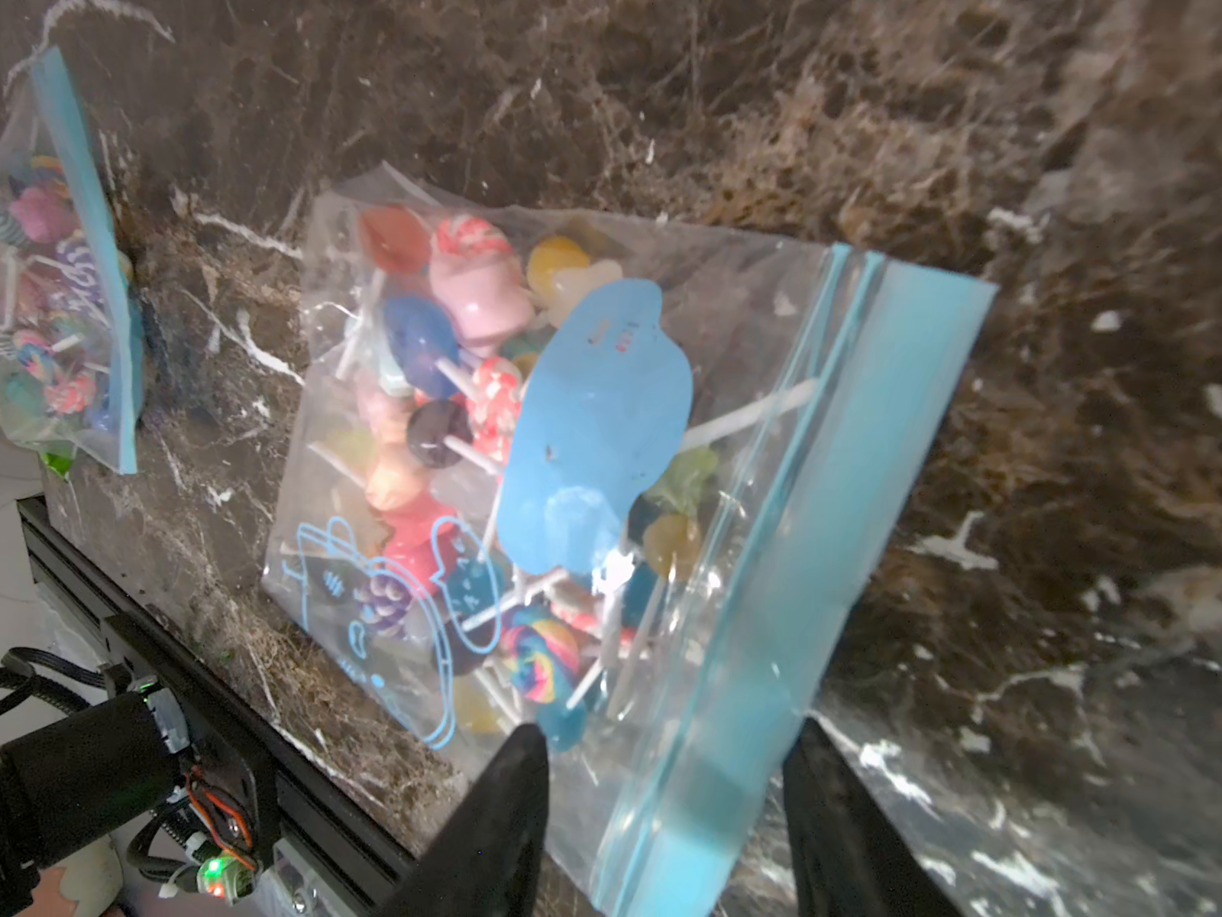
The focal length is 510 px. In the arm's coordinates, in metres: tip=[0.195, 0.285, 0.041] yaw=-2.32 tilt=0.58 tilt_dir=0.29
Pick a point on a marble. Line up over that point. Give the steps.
Marble: at (1107, 701)
Spot straight below the gripper: (735, 660)
Gap right in the image: about 0.068 m
Gap up in the image: about 0.012 m, after correcting for the viewing angle (in raw pixels, the point is below the landing spot)
Image right, in the arm's axes = (cos(yaw), sin(yaw)) = (cos(-2.32), sin(-2.32)) = (-0.681, -0.732)
Image up, in the arm's axes = (-sin(yaw), cos(yaw)) = (0.732, -0.681)
Move = gap right * image right + gap up * image up = 0.068 * (-0.681, -0.732) + 0.012 * (0.732, -0.681) = (-0.038, -0.058) m
Target = tip + move = (0.195, 0.285) + (-0.038, -0.058) = (0.157, 0.227) m
Length of the move = sqrt((-0.038)^2 + (-0.058)^2) = 0.069 m
Lined up already (within 0.02 m)? 0.069 >= 0.02, so no
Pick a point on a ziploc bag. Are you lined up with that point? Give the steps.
Ziploc bag: at (84, 390)
Spot straight below the gripper: (735, 660)
Gap right in the image: about -0.324 m
Gap up in the image: about 0.051 m
Image right, in the arm's axes = (cos(yaw), sin(yaw)) = (cos(-2.32), sin(-2.32)) = (-0.681, -0.732)
Image up, in the arm's axes = (-sin(yaw), cos(yaw)) = (0.732, -0.681)
Move = gap right * image right + gap up * image up = -0.324 * (-0.681, -0.732) + 0.051 * (0.732, -0.681) = (0.258, 0.202) m
Target = tip + move = (0.195, 0.285) + (0.258, 0.202) = (0.453, 0.487) m
Length of the move = sqrt(0.258^2 + 0.202^2) = 0.328 m
Lined up (within 0.02 m)? 0.328 >= 0.02, so no
